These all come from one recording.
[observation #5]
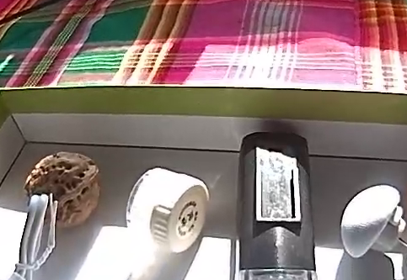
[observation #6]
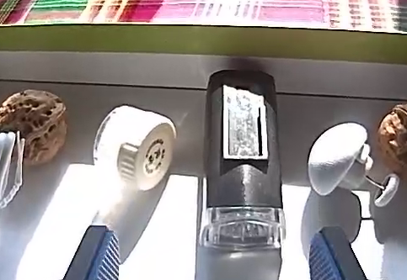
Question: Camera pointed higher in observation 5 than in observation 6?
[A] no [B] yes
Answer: B

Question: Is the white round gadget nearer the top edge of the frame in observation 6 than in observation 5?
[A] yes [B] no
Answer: A

